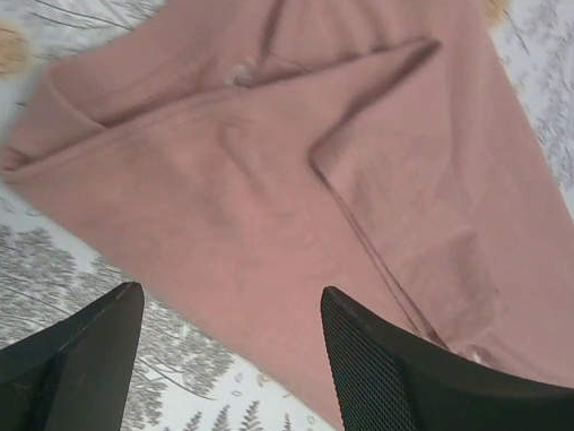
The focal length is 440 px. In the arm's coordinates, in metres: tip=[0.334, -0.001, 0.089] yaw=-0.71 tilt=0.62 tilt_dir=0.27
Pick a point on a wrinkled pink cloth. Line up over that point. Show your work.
Wrinkled pink cloth: pixel (306, 129)
Spot straight below the gripper: (172, 225)
Offset right in the picture ≈ 0.068 m
Offset up in the picture ≈ 0.043 m
Picture right, in the arm's axes = (cos(yaw), sin(yaw)) = (cos(-0.71), sin(-0.71)) = (0.758, -0.652)
Picture up, in the arm's axes = (-sin(yaw), cos(yaw)) = (0.652, 0.758)
Move = offset right × picture right + offset up × picture up = 0.068 × (0.758, -0.652) + 0.043 × (0.652, 0.758) = (0.080, -0.012) m
New position = tip + move = (0.334, -0.001) + (0.080, -0.012) = (0.414, -0.013) m
Length of the move = √(0.080² + (-0.012)²) = 0.081 m
Lined up to begin with (within 0.02 m)? 0.081 ≥ 0.02, so no
